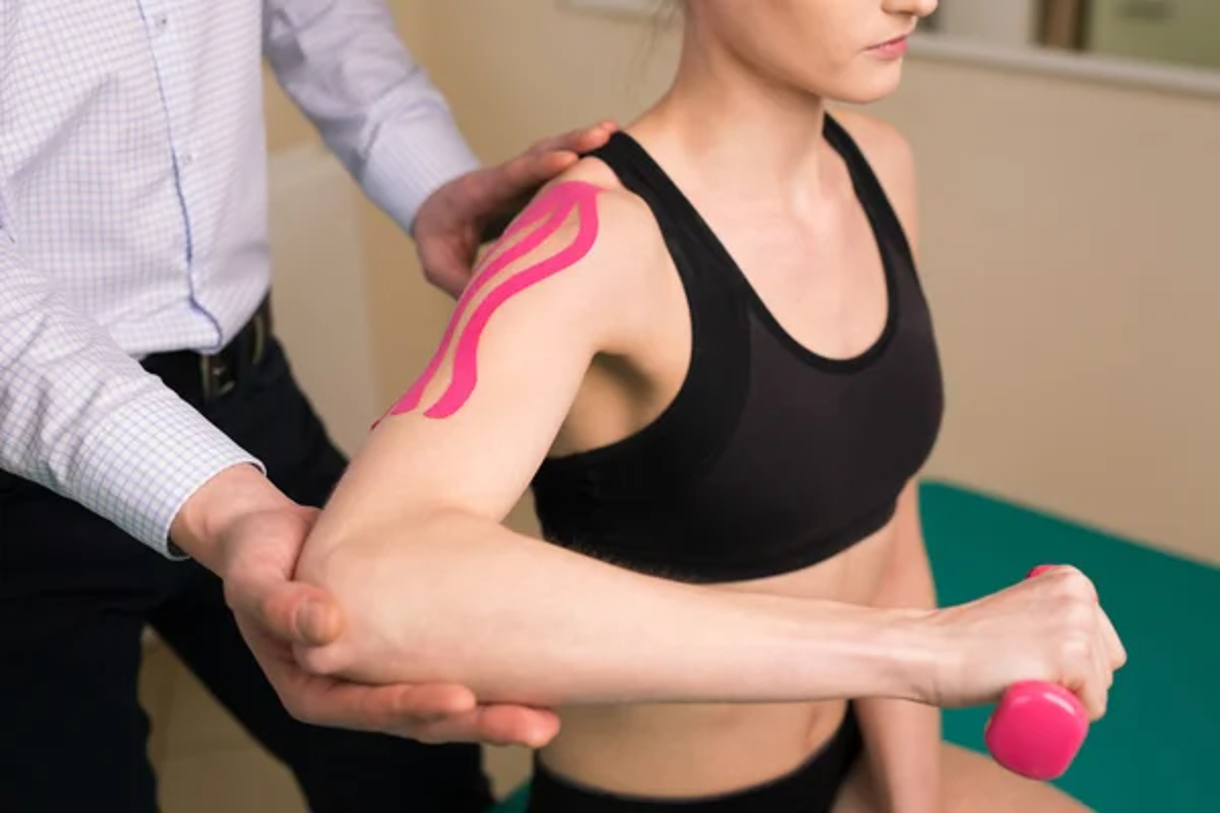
**The pink dumbbell or the black sports bra: which one is nearer the camera?**
That's the pink dumbbell.

**Does the pink kinesiology tape sit beyond the 200 centimeters mark from the camera? Yes or no?**
no

**Let me check the distance from the pink kinesiology tape at column 505, row 291 to the black sports bra at column 753, row 417. Roughly is fine.**
16 centimeters or so.

**Pixel column 527, row 637 — depth? Roughly is fine.**
The depth is 96 centimeters.

